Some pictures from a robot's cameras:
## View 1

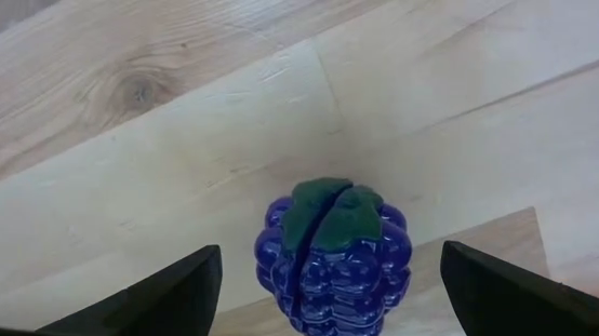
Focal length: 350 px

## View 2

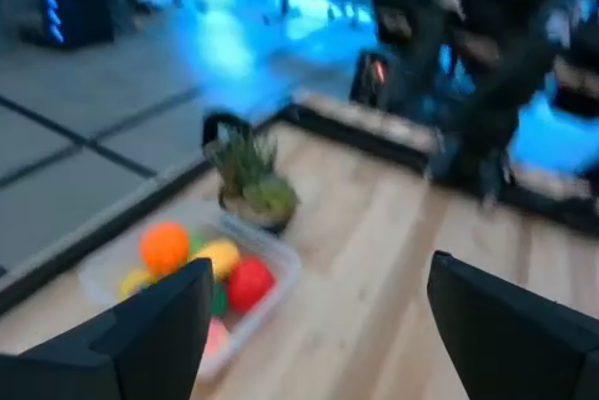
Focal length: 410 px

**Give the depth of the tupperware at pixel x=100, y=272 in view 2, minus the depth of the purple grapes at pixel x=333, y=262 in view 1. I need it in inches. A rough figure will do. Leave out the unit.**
12

